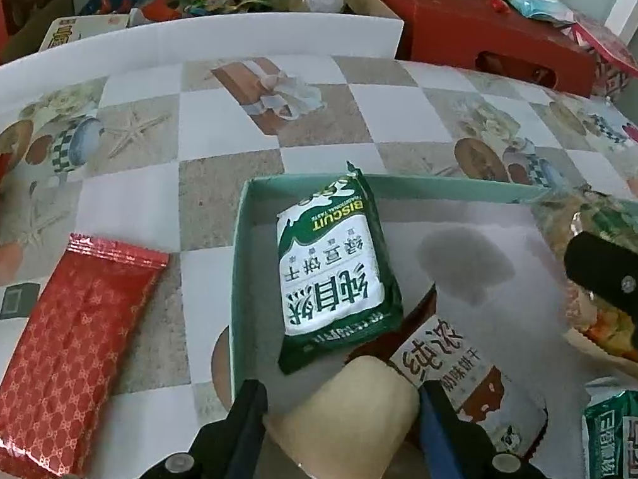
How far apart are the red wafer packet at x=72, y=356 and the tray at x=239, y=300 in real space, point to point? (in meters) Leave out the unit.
0.077
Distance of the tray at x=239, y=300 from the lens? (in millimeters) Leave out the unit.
142
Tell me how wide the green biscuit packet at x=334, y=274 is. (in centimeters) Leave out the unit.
4.4
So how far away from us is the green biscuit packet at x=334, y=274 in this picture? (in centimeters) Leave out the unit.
14.0
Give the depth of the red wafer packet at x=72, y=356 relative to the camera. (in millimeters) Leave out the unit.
131
